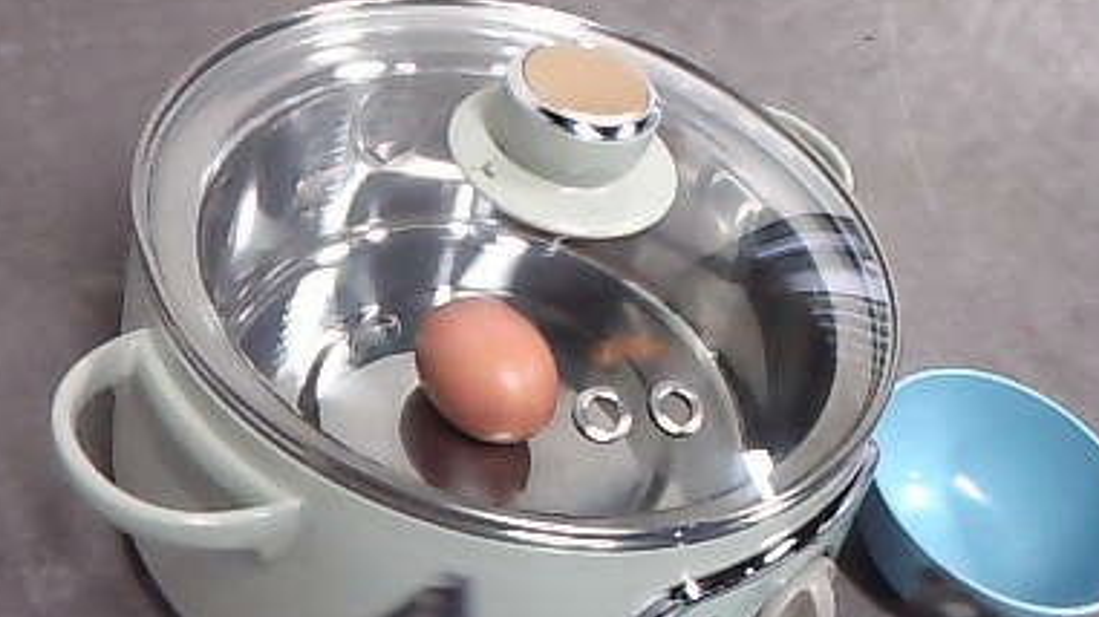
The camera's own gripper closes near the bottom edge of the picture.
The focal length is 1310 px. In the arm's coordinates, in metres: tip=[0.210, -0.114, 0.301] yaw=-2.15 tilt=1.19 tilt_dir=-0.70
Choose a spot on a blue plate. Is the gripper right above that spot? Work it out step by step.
Blue plate: pixel (1011, 500)
Spot straight below the gripper: below the image
Offset right in the image ~ 0.219 m
Offset up in the image ~ 0.284 m
Image right, in the arm's axes = (cos(yaw), sin(yaw)) = (cos(-2.15), sin(-2.15)) = (-0.547, -0.837)
Image up, in the arm's axes = (-sin(yaw), cos(yaw)) = (0.837, -0.547)
Move = offset right * image right + offset up * image up = 0.219 * (-0.547, -0.837) + 0.284 * (0.837, -0.547) = (0.118, -0.339) m
New position = tip + move = (0.210, -0.114) + (0.118, -0.339) = (0.328, -0.453) m
Distance to move = sqrt(0.118**2 + (-0.339)**2) = 0.359 m
Lined up (within 0.02 m)? 0.359 >= 0.02, so no
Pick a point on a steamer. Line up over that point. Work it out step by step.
Steamer: pixel (367, 580)
Spot straight below the gripper: below the image
Offset right in the image ~ -0.035 m
Offset up in the image ~ 0.135 m
Image right, in the arm's axes = (cos(yaw), sin(yaw)) = (cos(-2.15), sin(-2.15)) = (-0.547, -0.837)
Image up, in the arm's axes = (-sin(yaw), cos(yaw)) = (0.837, -0.547)
Move = offset right * image right + offset up * image up = -0.035 * (-0.547, -0.837) + 0.135 * (0.837, -0.547) = (0.132, -0.045) m
New position = tip + move = (0.210, -0.114) + (0.132, -0.045) = (0.342, -0.159) m
Distance to move = sqrt(0.132**2 + (-0.045)**2) = 0.139 m
Lined up already (within 0.02 m)? 0.139 >= 0.02, so no
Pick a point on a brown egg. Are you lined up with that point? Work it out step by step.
Brown egg: pixel (488, 367)
Spot straight below the gripper: below the image
Offset right in the image ~ -0.011 m
Offset up in the image ~ 0.242 m
Image right, in the arm's axes = (cos(yaw), sin(yaw)) = (cos(-2.15), sin(-2.15)) = (-0.547, -0.837)
Image up, in the arm's axes = (-sin(yaw), cos(yaw)) = (0.837, -0.547)
Move = offset right * image right + offset up * image up = -0.011 * (-0.547, -0.837) + 0.242 * (0.837, -0.547) = (0.209, -0.123) m
New position = tip + move = (0.210, -0.114) + (0.209, -0.123) = (0.419, -0.237) m
Distance to move = sqrt(0.209**2 + (-0.123)**2) = 0.243 m
Lined up (within 0.02 m)? 0.243 >= 0.02, so no
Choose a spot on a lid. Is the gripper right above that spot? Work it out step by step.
Lid: pixel (699, 278)
Spot straight below the gripper: below the image
Offset right in the image ~ 0.065 m
Offset up in the image ~ 0.320 m
Image right, in the arm's axes = (cos(yaw), sin(yaw)) = (cos(-2.15), sin(-2.15)) = (-0.547, -0.837)
Image up, in the arm's axes = (-sin(yaw), cos(yaw)) = (0.837, -0.547)
Move = offset right * image right + offset up * image up = 0.065 * (-0.547, -0.837) + 0.320 * (0.837, -0.547) = (0.232, -0.229) m
New position = tip + move = (0.210, -0.114) + (0.232, -0.229) = (0.442, -0.343) m
Distance to move = sqrt(0.232**2 + (-0.229)**2) = 0.326 m
Lined up (within 0.02 m)? 0.326 >= 0.02, so no
